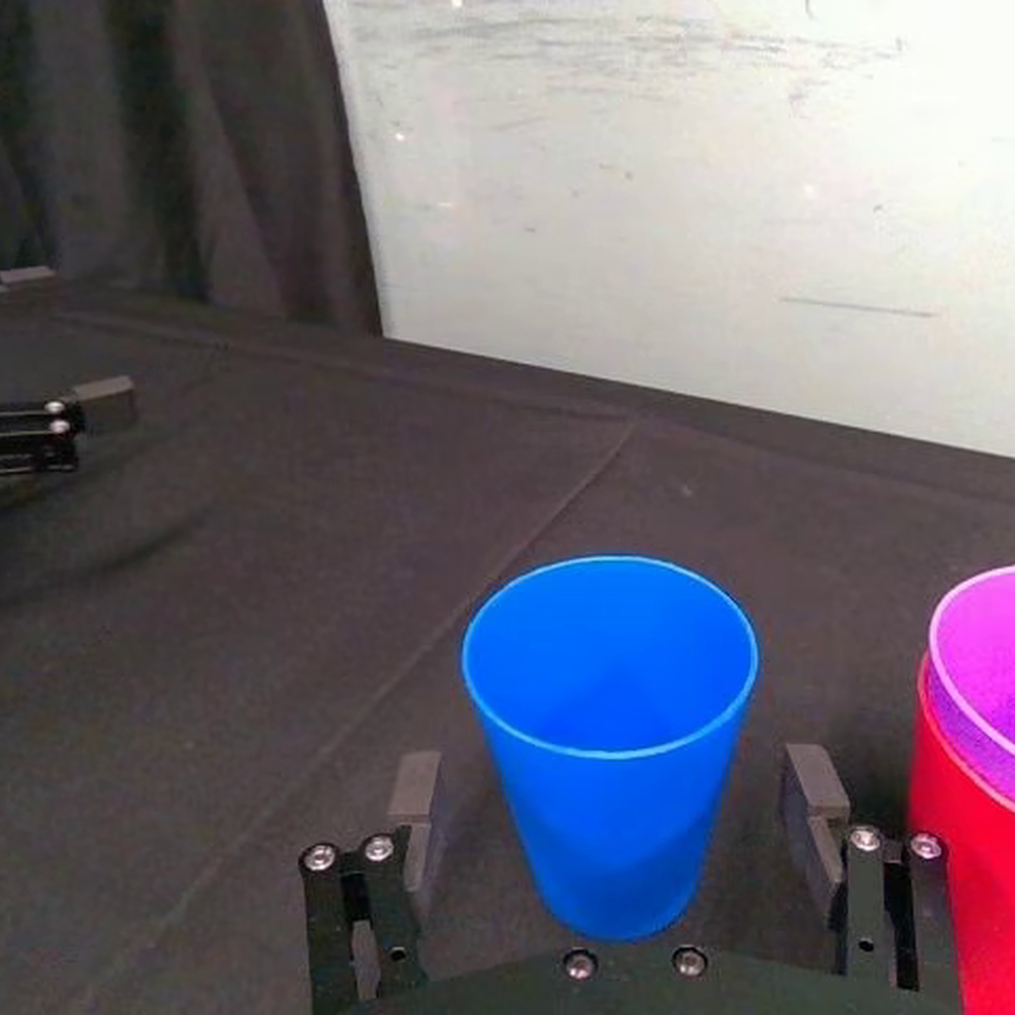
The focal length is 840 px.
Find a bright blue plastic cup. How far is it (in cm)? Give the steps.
Location: (610, 667)
Endpoints: (575, 561), (693, 894)
Size in pixels = sqrt((693 - 575)^2 + (894 - 561)^2) = 353 px
Real size ≈ 9.0 cm
Depth = focal length * real size / size in pixels = 840 * 9.0 / 353 = 21.4 cm
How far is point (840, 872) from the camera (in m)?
0.150
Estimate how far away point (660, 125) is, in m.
0.685
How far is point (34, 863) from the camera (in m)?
0.238
